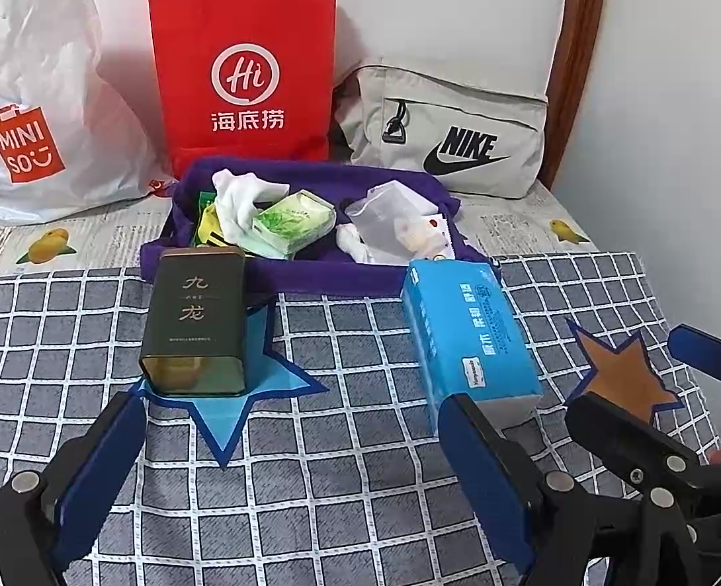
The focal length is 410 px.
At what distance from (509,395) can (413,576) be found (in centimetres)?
15.4

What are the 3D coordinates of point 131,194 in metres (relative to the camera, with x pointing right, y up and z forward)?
(-0.300, 0.133, 0.467)

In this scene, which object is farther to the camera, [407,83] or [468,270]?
[407,83]

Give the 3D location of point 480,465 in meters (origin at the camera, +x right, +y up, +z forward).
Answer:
(0.031, -0.042, 0.091)

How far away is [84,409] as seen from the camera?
27.6cm

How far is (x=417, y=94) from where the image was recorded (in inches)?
20.60

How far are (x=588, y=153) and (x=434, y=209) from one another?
471 millimetres

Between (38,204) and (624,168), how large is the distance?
0.954 metres

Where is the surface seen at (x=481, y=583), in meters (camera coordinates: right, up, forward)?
(0.100, -0.212, 0.235)

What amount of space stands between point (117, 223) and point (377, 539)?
1.511 ft

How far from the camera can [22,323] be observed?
30.8 centimetres

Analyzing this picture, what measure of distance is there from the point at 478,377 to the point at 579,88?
0.691 meters

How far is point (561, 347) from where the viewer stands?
0.415 m

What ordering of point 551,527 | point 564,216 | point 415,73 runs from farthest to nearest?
1. point 564,216
2. point 415,73
3. point 551,527

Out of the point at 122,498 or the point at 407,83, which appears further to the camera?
the point at 407,83

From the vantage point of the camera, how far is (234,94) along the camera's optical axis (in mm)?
456

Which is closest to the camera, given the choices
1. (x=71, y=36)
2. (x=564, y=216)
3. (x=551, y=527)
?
(x=551, y=527)

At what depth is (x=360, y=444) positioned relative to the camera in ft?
1.006

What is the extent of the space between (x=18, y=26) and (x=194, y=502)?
0.481 metres

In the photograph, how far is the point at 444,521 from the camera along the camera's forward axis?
0.273m

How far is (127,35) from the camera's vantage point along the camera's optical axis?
17.24 inches

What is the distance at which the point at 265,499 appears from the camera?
26.2 centimetres

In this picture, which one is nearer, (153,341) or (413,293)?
(153,341)
